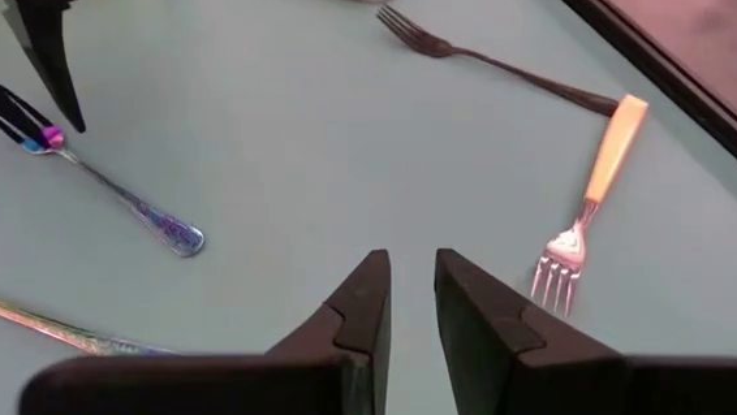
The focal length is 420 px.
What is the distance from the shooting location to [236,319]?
225mm

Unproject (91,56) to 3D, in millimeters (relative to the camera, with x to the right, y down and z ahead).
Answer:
(-210, -115, 316)

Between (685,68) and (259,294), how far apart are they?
376 millimetres

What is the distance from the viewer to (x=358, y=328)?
0.067 meters

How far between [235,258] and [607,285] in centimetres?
22.2

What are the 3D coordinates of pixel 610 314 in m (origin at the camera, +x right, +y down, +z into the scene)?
(0.140, 0.062, 0.243)

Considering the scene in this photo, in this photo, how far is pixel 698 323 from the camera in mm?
245

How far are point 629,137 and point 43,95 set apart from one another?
1.369ft

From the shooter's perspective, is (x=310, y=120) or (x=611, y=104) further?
(x=611, y=104)

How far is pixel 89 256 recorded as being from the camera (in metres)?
0.236

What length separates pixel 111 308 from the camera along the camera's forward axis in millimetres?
222

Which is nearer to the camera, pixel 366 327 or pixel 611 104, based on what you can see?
pixel 366 327

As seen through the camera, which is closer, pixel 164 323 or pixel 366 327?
pixel 366 327

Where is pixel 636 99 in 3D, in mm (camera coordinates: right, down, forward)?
(205, -83, 321)

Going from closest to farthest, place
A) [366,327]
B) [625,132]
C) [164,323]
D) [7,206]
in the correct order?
[366,327], [164,323], [7,206], [625,132]

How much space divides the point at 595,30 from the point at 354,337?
1.384 feet

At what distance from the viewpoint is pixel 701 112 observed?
1.075ft

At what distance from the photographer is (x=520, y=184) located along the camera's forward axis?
0.287 metres

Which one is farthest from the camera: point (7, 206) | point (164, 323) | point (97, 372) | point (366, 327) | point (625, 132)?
point (625, 132)

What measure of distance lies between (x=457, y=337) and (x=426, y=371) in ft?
0.478

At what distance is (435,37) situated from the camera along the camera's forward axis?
0.354 metres

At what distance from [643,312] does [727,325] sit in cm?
4.9

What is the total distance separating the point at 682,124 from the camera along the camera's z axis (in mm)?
329
